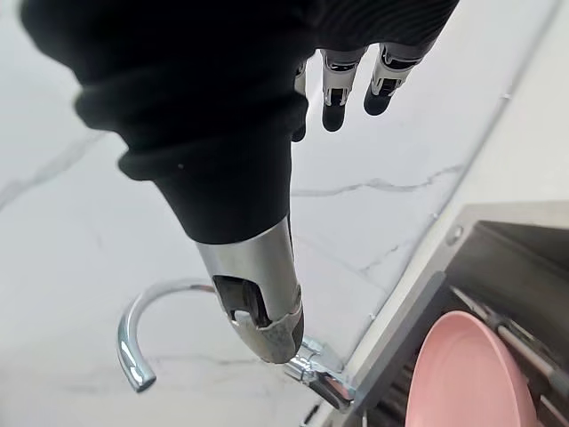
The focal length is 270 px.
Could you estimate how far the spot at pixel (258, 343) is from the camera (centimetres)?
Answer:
around 9.4 centimetres
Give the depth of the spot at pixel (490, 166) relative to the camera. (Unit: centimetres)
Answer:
around 45.4 centimetres
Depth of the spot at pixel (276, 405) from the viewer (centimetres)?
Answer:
around 52.0 centimetres
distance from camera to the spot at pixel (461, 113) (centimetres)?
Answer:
around 49.5 centimetres
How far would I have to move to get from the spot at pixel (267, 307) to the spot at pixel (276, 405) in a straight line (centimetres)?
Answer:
around 54.4 centimetres
